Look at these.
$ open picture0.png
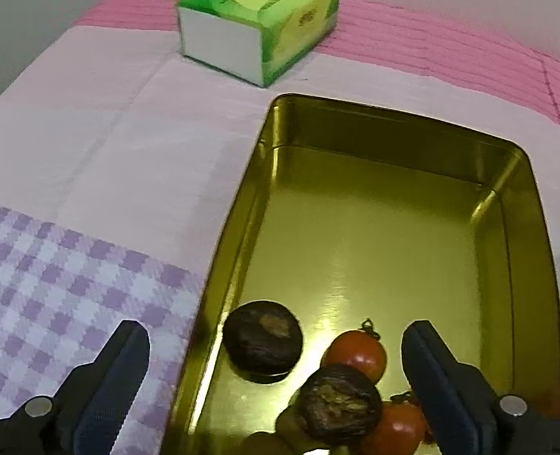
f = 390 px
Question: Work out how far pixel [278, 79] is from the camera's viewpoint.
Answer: 32.1 centimeters

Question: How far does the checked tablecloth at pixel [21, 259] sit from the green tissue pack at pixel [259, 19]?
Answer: 24.1 centimeters

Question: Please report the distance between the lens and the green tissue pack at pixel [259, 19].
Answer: 26.8 centimeters

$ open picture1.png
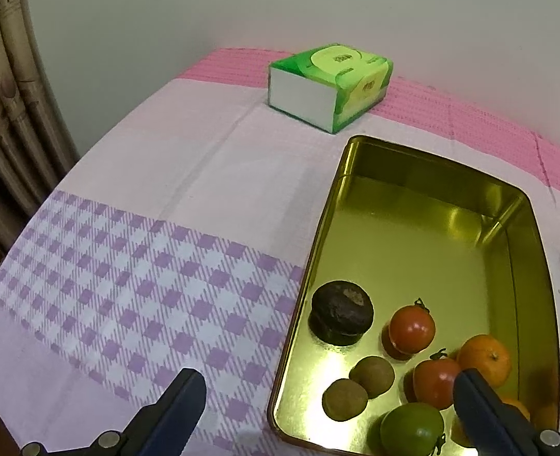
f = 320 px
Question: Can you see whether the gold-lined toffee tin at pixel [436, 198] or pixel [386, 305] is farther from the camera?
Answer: the gold-lined toffee tin at pixel [436, 198]

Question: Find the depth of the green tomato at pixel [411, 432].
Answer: 12.9 centimeters

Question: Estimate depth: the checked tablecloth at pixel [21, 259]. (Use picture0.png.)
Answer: 22.0 centimeters

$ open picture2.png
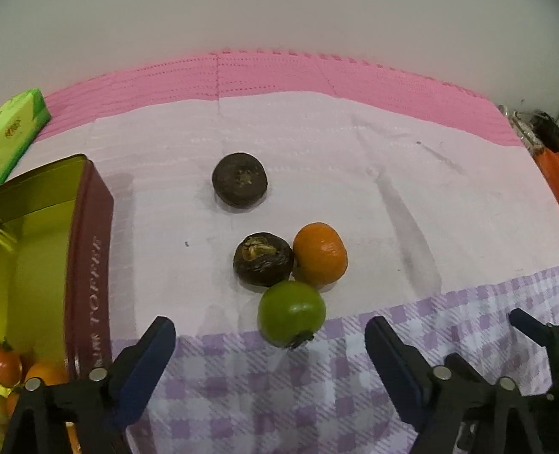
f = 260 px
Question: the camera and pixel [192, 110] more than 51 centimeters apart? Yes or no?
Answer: no

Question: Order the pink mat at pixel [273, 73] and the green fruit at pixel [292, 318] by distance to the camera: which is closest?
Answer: the green fruit

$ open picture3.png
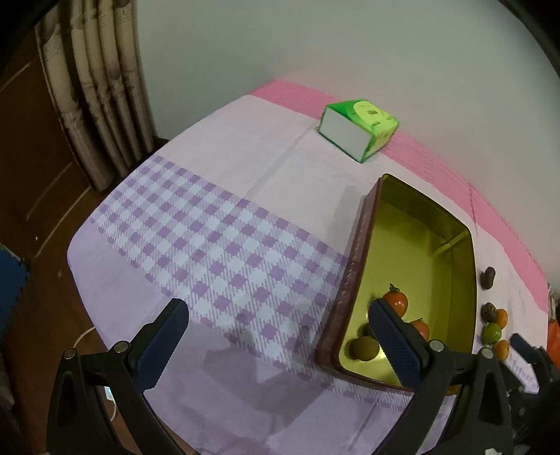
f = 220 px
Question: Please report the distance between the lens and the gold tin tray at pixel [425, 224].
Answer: 26.9 centimeters

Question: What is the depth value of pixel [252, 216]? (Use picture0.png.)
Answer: 23.5 centimeters

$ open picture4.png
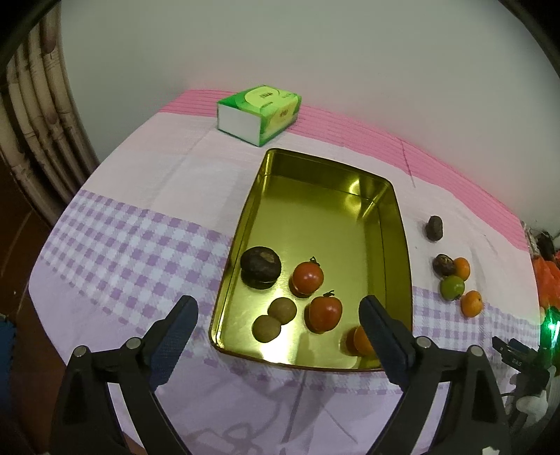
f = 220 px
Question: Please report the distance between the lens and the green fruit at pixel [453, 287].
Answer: 21.3 centimeters

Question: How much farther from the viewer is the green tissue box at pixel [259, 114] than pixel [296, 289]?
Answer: 7.8 centimeters

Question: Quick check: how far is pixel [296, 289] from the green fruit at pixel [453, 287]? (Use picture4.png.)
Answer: 21.5 centimeters

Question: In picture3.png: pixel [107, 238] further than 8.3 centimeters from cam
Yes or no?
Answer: yes

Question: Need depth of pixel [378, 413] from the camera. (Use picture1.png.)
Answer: 16.3 centimeters

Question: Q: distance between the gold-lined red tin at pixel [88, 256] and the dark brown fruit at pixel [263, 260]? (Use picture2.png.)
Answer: 10.8 centimeters

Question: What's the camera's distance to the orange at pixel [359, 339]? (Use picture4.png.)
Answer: 17.5 centimeters

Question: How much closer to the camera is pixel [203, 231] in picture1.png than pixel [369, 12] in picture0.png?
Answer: 14.6 centimeters

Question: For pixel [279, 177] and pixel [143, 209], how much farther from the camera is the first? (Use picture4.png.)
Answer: 5.3 centimeters

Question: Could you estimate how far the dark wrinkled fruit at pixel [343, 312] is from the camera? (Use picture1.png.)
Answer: 17.5 centimeters

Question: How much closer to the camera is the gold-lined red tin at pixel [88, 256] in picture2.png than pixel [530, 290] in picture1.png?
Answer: 6.0 centimeters

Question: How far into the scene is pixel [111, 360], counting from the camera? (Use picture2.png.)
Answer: 12.1 centimeters

